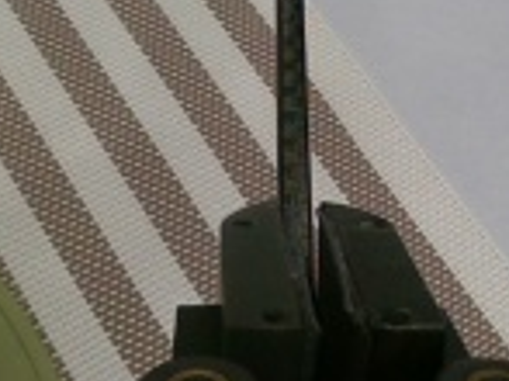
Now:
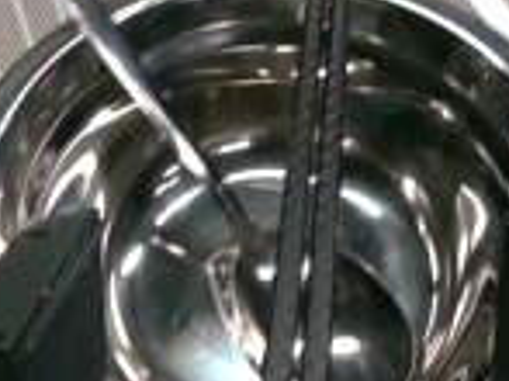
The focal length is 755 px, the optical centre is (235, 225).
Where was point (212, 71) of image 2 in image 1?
out of view
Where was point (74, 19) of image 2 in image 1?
out of view
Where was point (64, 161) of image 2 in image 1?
out of view
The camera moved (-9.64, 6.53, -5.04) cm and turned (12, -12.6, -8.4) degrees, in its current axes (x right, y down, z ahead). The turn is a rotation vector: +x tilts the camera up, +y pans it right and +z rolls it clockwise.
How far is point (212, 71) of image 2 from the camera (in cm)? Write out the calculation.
Same point in image 1: out of view, so can't triangulate
Depth by eye ≈ 19.6 cm
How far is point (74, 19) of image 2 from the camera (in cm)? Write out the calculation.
Same point in image 1: out of view, so can't triangulate
Depth by eye ≈ 17.9 cm
